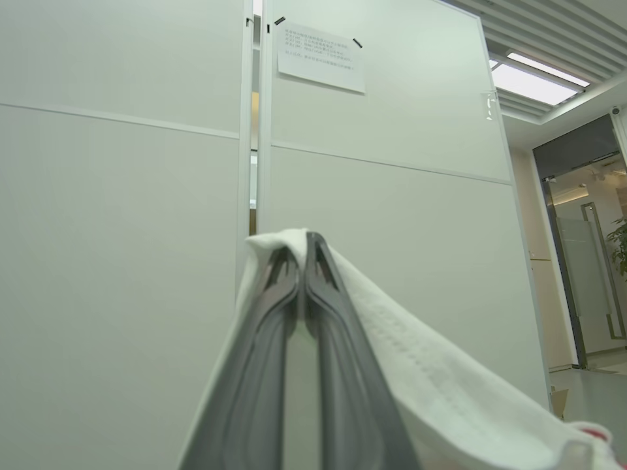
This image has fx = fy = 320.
Q1. Point to the paper notice.
A1. (320, 58)

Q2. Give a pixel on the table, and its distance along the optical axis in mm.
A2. I can't tell, because I don't see any table.

